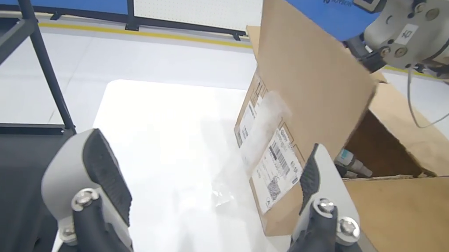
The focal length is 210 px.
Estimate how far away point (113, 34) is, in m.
2.063
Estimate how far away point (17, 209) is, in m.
0.494
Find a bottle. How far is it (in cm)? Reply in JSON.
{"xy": [345, 158], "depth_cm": 42.1}
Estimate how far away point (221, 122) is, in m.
0.485
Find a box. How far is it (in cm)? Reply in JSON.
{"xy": [421, 208], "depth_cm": 19.8}
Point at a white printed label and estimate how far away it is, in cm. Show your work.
Position in the image: (409, 29)
Edge pixels: (399, 44), (413, 24)
Span in the image = sqrt((413 - 399)^2 + (44 - 24)^2) = 24 px
Actual span: about 1.9 cm
Depth = focal length * actual span / span in the image = 210 * 1.9 / 24 = 16.6 cm
